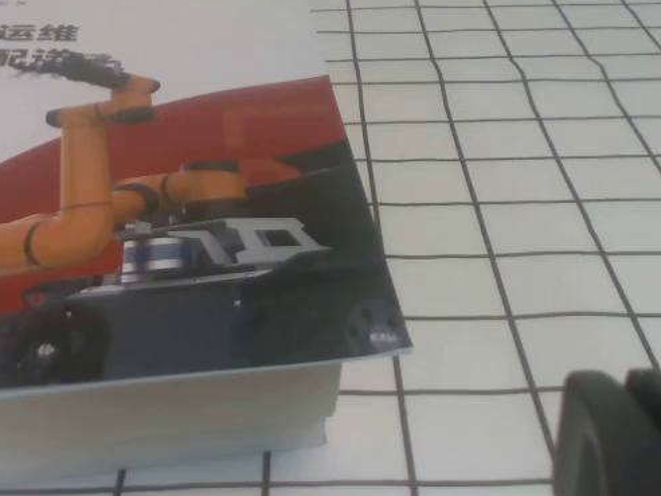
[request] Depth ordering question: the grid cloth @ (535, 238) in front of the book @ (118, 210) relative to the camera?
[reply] no
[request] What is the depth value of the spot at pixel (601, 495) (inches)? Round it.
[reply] 4 inches
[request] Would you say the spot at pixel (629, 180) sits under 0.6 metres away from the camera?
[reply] yes
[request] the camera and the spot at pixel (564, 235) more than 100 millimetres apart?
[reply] yes
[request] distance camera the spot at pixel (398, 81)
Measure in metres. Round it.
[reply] 0.49 metres
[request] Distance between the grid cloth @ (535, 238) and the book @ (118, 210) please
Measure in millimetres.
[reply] 188 millimetres
